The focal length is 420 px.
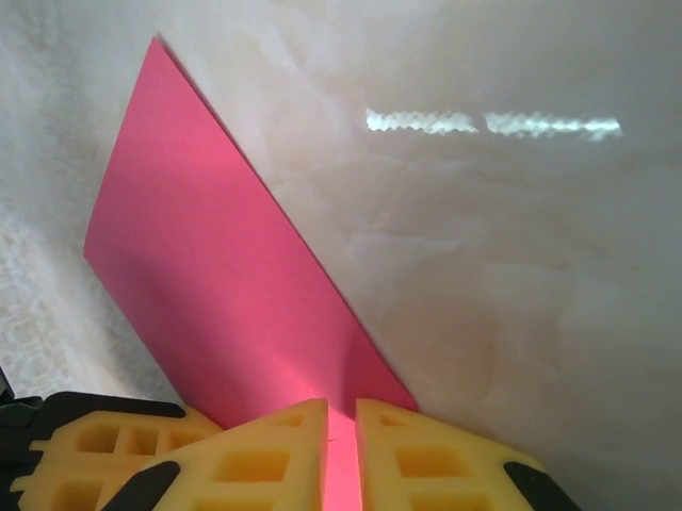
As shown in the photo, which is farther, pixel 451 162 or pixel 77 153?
pixel 77 153

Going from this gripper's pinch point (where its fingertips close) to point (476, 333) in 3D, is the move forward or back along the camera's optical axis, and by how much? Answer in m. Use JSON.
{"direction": "back", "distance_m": 0.024}

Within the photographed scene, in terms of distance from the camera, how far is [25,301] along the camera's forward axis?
24.9cm

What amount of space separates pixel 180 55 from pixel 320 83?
4.0 cm

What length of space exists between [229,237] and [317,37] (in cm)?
5.0

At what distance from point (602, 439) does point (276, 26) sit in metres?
0.086

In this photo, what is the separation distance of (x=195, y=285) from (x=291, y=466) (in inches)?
2.71

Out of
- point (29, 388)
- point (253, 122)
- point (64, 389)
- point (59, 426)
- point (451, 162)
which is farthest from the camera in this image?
point (29, 388)

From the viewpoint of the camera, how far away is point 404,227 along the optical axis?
7.1 cm

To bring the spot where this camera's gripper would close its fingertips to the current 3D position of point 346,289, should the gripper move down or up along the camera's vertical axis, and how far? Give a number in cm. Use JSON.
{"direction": "up", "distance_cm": 3.0}

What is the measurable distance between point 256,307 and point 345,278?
0.031 metres

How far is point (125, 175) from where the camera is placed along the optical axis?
0.122 meters

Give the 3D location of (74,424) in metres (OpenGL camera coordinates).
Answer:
(-0.074, -0.046, -0.115)

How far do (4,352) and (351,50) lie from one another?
0.415 meters

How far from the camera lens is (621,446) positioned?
0.061 metres

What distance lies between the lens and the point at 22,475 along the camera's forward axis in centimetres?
10.0

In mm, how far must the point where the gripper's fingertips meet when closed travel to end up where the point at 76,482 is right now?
69

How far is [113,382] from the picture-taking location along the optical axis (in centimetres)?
19.4

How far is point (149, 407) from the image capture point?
0.130m

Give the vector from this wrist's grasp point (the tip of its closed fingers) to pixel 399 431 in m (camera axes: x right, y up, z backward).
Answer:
(0.009, 0.005, 0.020)

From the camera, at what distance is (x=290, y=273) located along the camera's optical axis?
0.301 ft

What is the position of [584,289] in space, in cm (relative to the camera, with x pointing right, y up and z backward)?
(3.3, -0.4, -5.7)

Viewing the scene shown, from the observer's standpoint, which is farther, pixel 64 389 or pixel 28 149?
pixel 64 389

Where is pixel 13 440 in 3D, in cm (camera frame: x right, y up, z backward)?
(-8.4, -4.6, -10.6)

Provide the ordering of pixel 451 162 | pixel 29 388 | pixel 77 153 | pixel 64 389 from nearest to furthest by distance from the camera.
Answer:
pixel 451 162 → pixel 77 153 → pixel 64 389 → pixel 29 388

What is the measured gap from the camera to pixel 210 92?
0.089 meters

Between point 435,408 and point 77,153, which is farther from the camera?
point 77,153
